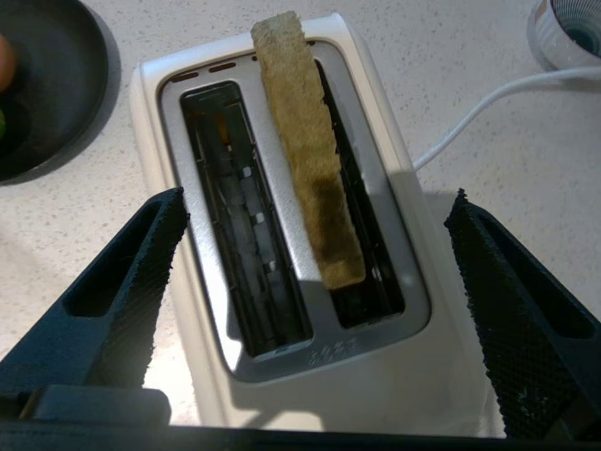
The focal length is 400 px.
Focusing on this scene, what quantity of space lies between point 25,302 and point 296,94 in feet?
1.052

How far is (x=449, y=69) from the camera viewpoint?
0.385 metres

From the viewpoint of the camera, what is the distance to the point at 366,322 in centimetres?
17.8

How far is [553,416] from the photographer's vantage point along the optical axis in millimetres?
74

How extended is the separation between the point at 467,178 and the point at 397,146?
0.200 meters

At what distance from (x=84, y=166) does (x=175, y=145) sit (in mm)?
207

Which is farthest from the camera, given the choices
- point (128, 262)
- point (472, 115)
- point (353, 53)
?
point (472, 115)

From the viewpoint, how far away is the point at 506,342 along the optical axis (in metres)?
0.091

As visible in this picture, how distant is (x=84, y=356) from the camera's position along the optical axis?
0.217 ft

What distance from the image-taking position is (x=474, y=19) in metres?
0.399

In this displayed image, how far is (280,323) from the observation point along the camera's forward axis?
0.579 ft

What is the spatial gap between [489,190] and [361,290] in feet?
0.772

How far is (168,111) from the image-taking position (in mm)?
191

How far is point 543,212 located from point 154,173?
1.087ft

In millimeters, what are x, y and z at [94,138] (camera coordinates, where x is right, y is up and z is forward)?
(-185, 78, 352)

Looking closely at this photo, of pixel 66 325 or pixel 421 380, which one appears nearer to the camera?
pixel 66 325

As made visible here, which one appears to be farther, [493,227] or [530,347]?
[493,227]

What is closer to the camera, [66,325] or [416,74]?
[66,325]

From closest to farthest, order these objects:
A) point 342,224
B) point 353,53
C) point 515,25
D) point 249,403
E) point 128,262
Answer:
point 128,262, point 342,224, point 249,403, point 353,53, point 515,25

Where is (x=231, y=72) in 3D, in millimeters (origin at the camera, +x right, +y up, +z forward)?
(-34, 76, 198)

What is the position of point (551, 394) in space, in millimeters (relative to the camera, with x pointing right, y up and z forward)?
(45, -30, 75)

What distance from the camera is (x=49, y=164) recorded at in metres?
0.344
